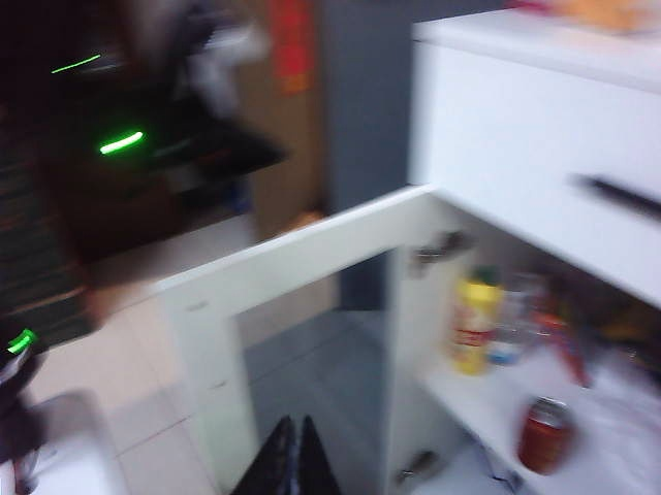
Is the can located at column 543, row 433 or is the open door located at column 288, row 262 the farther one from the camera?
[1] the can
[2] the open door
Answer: [1] the can
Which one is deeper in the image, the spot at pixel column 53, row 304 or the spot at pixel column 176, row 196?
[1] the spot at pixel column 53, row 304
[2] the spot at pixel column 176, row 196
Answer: [2] the spot at pixel column 176, row 196
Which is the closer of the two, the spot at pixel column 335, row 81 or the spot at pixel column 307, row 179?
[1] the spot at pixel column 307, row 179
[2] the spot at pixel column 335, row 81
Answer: [2] the spot at pixel column 335, row 81
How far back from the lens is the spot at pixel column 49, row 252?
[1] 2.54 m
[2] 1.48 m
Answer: [2] 1.48 m
